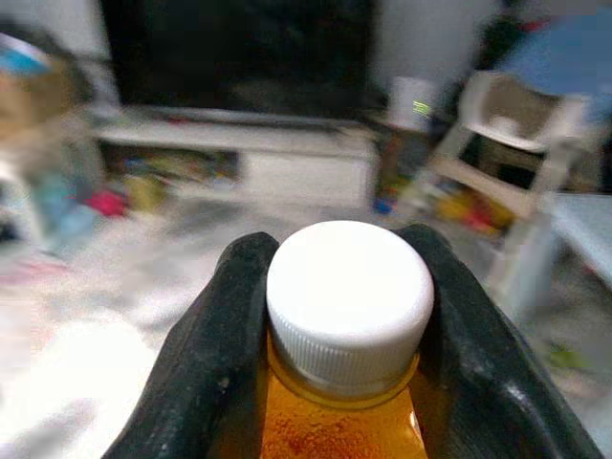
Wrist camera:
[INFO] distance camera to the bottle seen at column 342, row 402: 6.8 centimeters
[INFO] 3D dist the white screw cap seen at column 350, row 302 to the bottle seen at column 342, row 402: 2.0 centimeters
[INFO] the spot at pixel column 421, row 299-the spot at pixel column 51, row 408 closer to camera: the spot at pixel column 421, row 299
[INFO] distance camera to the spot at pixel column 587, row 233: 82.4 centimeters
